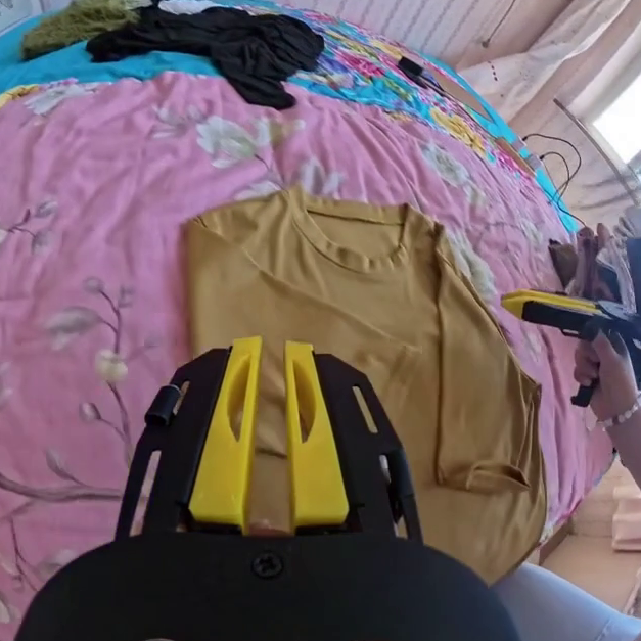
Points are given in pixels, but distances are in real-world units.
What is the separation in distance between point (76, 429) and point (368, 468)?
21.8 centimetres

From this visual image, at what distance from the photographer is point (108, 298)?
0.20m

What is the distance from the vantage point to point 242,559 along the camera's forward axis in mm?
42

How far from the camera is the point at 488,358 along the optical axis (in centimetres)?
35.3

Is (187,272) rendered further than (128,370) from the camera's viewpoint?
Yes

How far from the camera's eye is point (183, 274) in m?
0.24

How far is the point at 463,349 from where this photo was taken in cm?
34.4

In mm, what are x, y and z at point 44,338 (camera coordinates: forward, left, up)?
(171, 232, -12)

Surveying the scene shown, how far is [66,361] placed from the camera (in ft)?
0.56

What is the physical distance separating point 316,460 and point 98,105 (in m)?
0.53

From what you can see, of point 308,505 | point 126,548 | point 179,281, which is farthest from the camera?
point 179,281

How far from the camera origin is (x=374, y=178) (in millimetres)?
409

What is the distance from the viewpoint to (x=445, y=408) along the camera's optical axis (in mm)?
301

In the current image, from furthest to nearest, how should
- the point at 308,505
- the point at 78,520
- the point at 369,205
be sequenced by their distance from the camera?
the point at 369,205 > the point at 78,520 > the point at 308,505

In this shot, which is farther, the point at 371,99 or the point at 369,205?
the point at 371,99

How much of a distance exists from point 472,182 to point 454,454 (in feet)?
1.74

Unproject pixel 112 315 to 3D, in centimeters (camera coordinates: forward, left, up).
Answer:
(20.1, 17.3, 0.7)

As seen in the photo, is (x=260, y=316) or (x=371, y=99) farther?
(x=371, y=99)

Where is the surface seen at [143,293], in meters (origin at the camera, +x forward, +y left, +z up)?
(0.219, 0.152, 0.025)

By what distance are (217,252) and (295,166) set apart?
0.19 metres

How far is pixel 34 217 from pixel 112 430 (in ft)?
0.83

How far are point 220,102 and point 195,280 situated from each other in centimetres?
33.4

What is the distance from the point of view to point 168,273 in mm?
237
